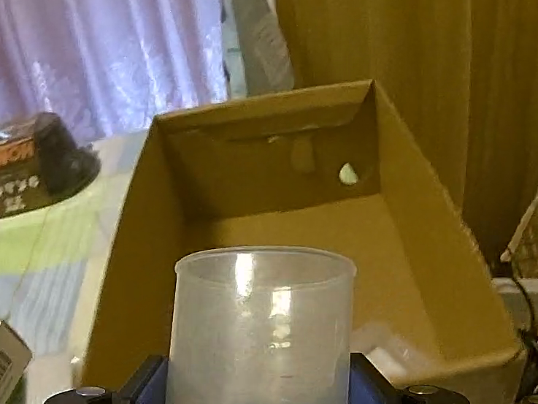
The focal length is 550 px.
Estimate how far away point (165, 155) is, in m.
0.512
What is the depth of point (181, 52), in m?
1.522
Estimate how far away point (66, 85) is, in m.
1.529
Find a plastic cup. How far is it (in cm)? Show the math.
Pixel: (258, 374)
Endpoints: (168, 375), (347, 387)
Size in the image = √((347 − 168)² + (387 − 375)²) = 179 px
Physical size ≈ 4.1 cm
Distance = focal length × physical size ÷ size in the image = 550 × 4.1 ÷ 179 = 12.6 cm
